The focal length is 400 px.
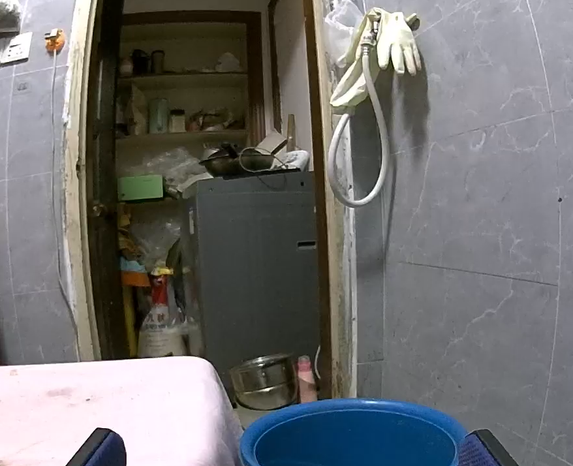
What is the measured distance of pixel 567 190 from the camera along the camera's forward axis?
537 millimetres

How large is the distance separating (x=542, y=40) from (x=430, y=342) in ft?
2.406

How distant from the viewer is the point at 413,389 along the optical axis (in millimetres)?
973

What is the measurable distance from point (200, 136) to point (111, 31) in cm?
83.2

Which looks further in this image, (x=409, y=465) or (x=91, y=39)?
(x=91, y=39)

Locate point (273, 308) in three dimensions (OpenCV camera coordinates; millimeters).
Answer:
(-47, 274, 1447)

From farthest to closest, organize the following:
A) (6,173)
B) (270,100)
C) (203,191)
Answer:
1. (270,100)
2. (203,191)
3. (6,173)

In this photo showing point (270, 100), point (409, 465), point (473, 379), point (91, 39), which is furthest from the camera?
point (270, 100)

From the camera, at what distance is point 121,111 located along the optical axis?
6.968ft

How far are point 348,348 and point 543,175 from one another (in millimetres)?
746

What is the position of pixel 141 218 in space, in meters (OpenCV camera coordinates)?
(-0.787, -0.098, 2.112)

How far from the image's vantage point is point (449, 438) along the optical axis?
0.408m

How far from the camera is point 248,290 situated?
141.9cm

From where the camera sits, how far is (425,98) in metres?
0.907

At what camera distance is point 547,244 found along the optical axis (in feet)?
1.911

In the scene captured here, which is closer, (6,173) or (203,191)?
(6,173)

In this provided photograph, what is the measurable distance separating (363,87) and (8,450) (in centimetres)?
102.5

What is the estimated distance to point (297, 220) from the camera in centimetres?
149.3

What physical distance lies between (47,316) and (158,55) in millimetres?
1879

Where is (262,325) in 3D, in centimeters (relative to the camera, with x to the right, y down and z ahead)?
(-8.7, 33.4, 143.0)

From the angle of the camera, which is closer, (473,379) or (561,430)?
(561,430)

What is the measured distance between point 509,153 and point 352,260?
563 mm

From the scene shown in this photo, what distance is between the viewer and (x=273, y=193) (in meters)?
1.466
